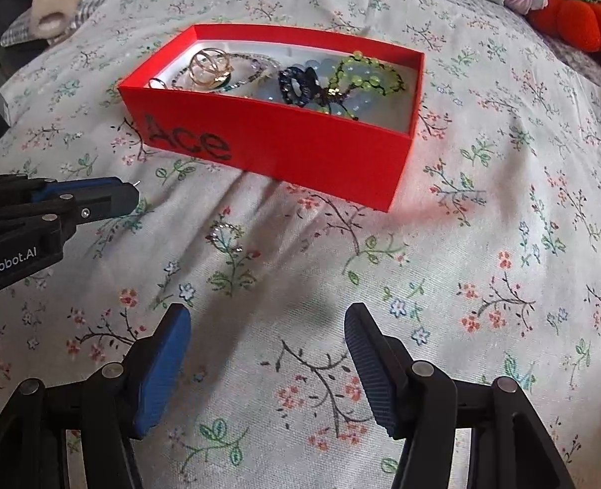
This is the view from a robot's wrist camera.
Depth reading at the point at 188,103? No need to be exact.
15 centimetres.
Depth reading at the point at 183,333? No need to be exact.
10 centimetres.
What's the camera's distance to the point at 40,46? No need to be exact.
45 centimetres.
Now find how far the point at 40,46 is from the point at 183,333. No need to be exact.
90 centimetres.
